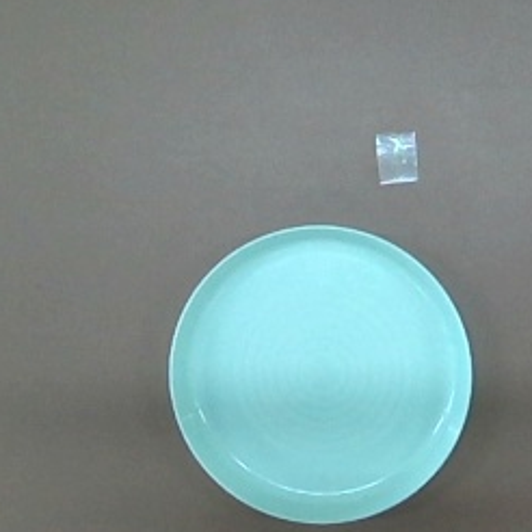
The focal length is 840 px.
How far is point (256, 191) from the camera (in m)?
0.51
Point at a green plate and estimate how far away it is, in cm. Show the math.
Pixel: (318, 368)
Endpoints: (169, 375), (470, 375)
Span in pixels = 470 − 169 = 301 px
Physical span ≈ 18.4 cm
Distance = focal length × physical span / span in pixels = 840 × 18.4 / 301 = 51.3 cm
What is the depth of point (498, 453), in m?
0.53
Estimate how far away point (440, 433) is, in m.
0.52
